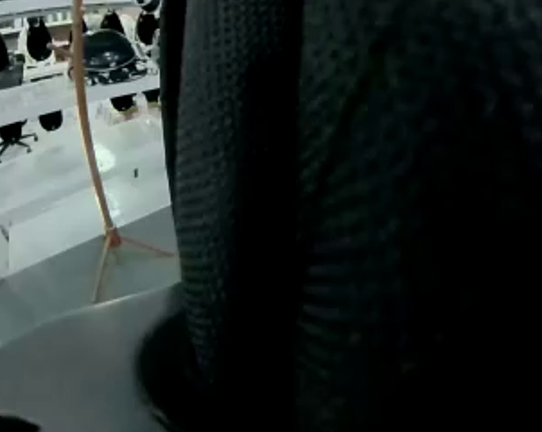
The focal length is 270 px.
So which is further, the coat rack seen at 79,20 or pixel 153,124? pixel 153,124
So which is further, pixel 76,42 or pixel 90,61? pixel 90,61
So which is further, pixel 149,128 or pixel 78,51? pixel 149,128
